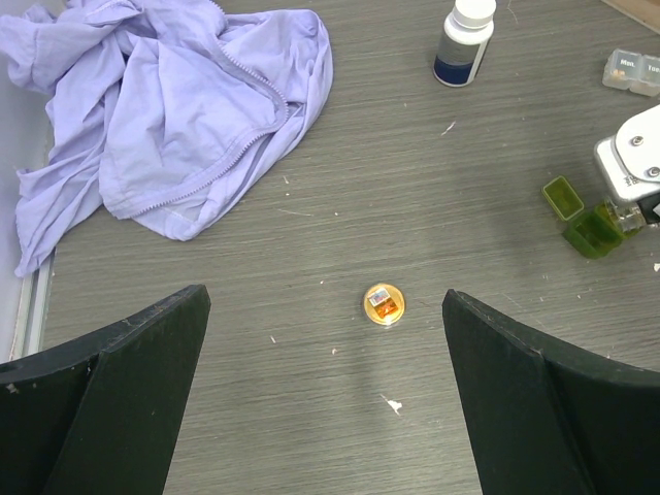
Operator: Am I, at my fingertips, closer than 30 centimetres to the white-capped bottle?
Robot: Nope
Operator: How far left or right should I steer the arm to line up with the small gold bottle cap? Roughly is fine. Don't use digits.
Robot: Right five centimetres
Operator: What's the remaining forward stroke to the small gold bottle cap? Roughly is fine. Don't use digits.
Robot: Eleven centimetres
